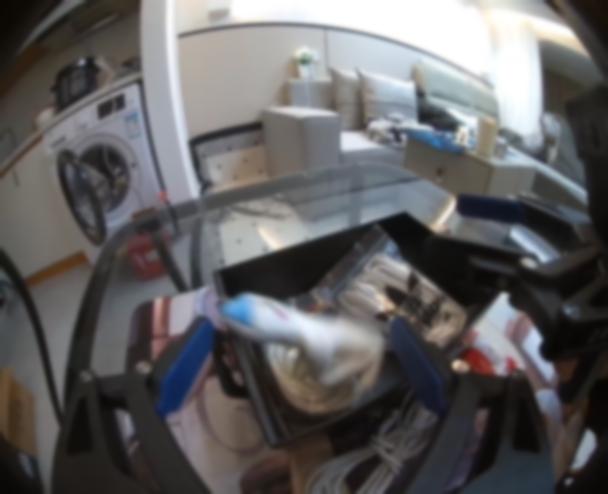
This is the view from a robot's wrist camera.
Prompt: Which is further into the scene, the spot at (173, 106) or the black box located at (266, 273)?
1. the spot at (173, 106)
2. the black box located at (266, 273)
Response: 1.

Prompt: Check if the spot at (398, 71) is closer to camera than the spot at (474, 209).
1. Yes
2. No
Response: 2.

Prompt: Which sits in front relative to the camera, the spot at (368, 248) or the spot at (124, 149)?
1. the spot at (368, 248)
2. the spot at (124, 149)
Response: 1.

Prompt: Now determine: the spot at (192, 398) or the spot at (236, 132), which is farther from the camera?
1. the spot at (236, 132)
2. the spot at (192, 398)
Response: 1.

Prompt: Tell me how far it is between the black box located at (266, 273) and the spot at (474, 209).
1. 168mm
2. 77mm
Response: 1.

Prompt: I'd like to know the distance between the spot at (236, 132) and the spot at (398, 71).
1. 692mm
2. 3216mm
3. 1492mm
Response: 3.

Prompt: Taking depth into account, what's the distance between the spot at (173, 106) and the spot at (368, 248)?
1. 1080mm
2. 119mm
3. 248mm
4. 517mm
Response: 1.

